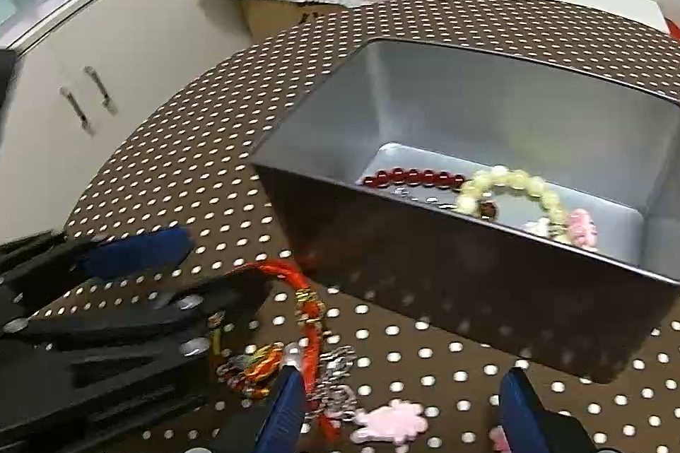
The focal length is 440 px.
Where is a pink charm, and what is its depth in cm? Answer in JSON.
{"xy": [399, 423], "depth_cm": 14.3}
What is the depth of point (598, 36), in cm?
30.4
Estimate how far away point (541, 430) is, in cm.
8.6
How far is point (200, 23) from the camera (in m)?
0.866
